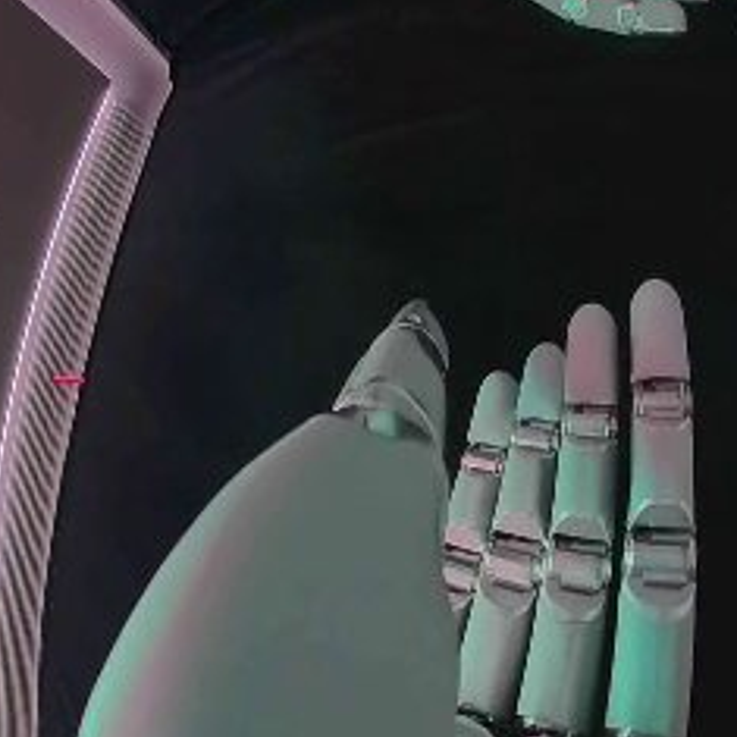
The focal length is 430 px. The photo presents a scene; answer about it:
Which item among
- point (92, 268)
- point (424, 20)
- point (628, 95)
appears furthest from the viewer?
point (92, 268)

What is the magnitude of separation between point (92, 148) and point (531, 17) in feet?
4.42

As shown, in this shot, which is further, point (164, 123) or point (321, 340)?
point (164, 123)

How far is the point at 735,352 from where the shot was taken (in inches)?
17.75

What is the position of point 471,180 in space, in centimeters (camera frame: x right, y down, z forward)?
(17.7, -26.5, 71.7)

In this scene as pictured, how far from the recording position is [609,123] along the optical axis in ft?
2.07

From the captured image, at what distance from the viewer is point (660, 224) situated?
1.793ft

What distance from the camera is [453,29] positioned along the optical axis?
850mm

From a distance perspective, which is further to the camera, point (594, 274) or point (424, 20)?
point (424, 20)

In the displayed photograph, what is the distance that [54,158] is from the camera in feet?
3.77

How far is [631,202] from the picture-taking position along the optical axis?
0.58 m

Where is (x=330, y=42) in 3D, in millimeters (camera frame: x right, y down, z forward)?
(-94, -695, 1031)

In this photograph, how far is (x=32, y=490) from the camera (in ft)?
3.29

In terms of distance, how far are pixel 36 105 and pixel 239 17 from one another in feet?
2.39

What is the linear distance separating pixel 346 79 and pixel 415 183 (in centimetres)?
36.0

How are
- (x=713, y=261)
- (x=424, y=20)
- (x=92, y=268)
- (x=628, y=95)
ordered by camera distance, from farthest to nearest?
(x=92, y=268)
(x=424, y=20)
(x=628, y=95)
(x=713, y=261)

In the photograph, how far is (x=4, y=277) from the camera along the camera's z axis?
1.01m

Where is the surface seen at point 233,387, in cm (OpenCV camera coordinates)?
(-26.8, 2.5, 83.1)

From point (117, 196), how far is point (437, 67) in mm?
1102

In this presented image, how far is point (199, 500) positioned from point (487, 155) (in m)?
0.75

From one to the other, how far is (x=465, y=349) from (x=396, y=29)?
699mm

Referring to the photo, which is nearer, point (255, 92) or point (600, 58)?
point (600, 58)

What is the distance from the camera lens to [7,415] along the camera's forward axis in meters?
0.98
